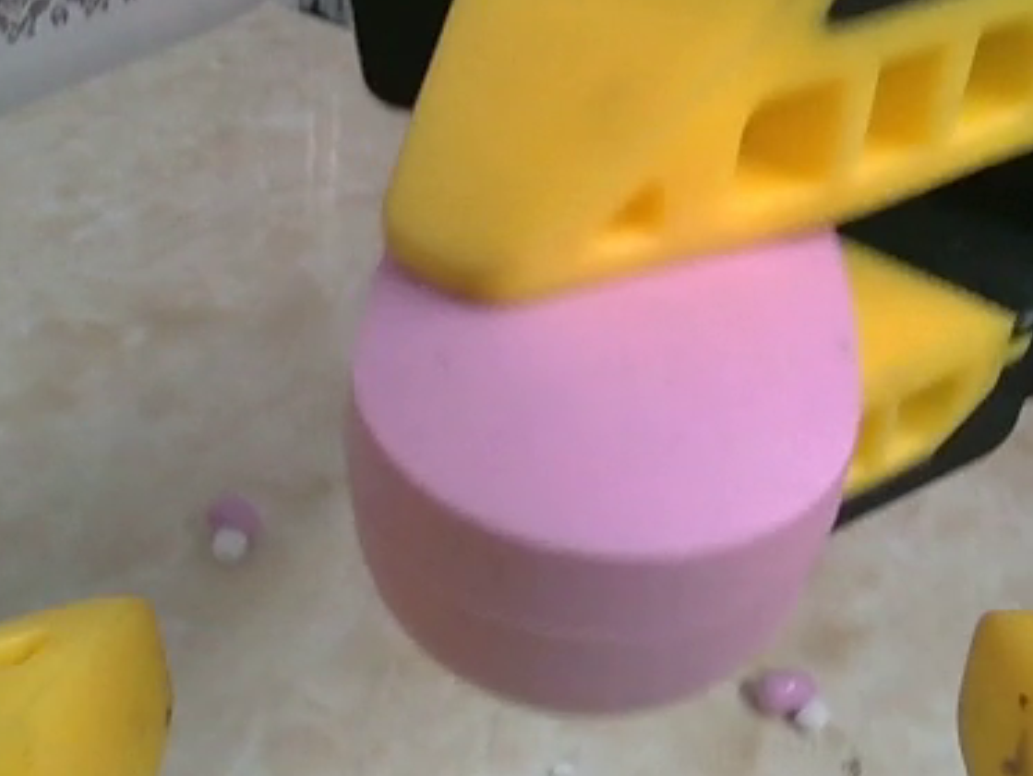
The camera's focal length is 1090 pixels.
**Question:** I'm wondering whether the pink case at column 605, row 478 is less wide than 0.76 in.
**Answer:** no

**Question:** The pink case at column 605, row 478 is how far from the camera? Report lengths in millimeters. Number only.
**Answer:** 73

